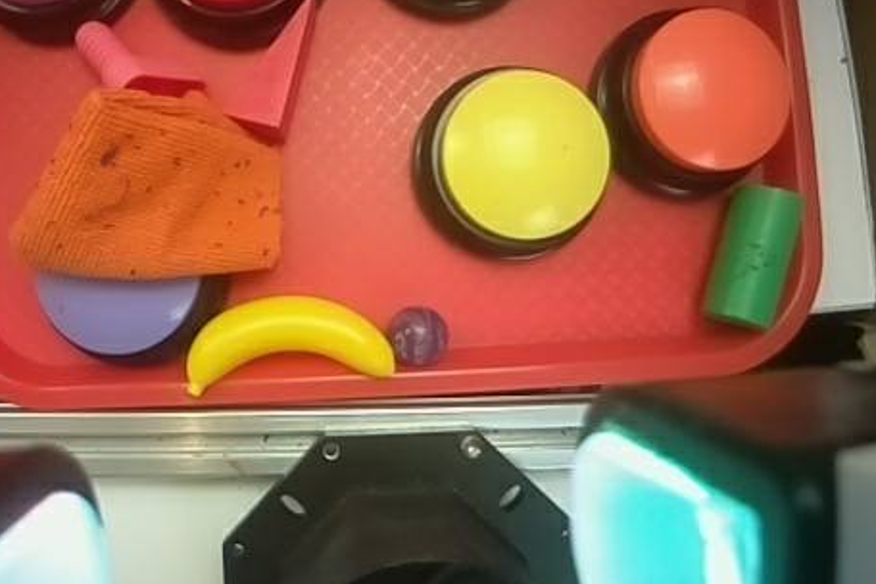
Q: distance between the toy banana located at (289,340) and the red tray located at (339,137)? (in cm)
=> 9.7 centimeters
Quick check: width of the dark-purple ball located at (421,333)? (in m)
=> 0.024 meters
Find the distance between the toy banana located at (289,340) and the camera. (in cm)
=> 26.8 centimeters
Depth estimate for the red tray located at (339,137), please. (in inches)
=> 11.6 inches
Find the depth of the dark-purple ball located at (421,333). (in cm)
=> 27.0 centimeters
